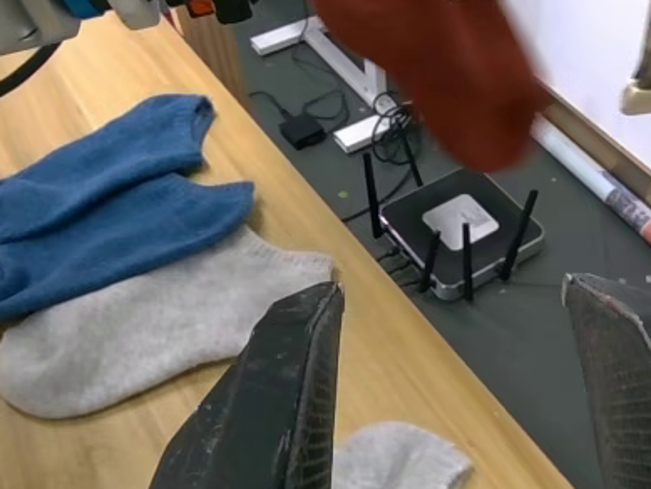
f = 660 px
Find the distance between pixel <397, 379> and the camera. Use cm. 33.9
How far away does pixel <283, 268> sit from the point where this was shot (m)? 0.386
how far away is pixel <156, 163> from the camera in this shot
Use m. 0.451
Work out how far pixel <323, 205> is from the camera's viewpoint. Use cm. 42.8
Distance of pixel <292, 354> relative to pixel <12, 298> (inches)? 13.9
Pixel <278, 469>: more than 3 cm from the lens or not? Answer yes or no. Yes
